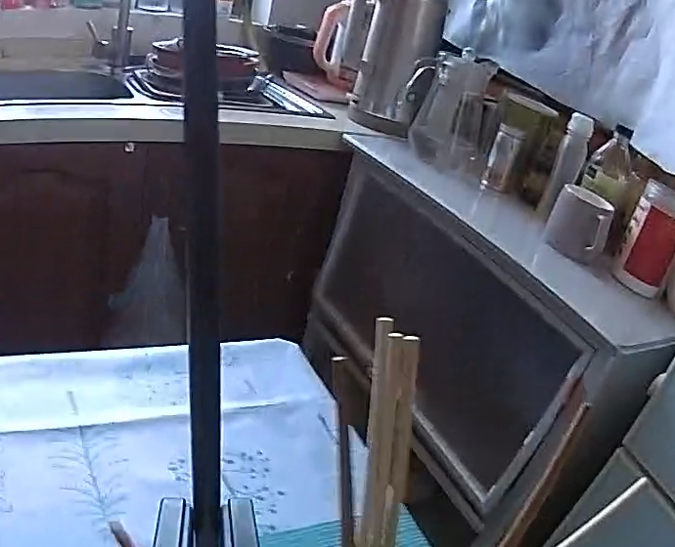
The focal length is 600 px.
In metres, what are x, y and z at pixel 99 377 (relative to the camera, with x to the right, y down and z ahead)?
(-0.211, 0.091, 0.497)

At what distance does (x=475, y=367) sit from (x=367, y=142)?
0.45 metres

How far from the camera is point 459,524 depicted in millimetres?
920

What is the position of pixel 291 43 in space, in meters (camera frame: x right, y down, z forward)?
(-0.088, -0.540, 1.332)

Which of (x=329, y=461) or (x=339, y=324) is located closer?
(x=329, y=461)

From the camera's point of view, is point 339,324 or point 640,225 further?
point 339,324

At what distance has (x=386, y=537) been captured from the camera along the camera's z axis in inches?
9.53

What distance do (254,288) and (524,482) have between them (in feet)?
2.04

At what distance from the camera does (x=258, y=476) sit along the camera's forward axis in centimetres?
45.2

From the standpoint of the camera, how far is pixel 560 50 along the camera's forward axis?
1.05 m

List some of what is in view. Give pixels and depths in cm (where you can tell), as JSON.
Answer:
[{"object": "black chopstick", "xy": [200, 175]}, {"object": "side cabinet", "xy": [470, 345], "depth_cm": 85.4}]

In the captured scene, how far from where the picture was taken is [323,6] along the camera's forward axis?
144.6cm

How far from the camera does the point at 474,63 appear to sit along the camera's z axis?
97.8cm

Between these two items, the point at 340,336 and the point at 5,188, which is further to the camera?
the point at 340,336

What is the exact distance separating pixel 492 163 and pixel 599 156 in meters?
0.20

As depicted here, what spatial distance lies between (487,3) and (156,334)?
953 mm

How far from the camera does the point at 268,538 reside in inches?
15.85

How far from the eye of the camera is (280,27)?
4.459 ft
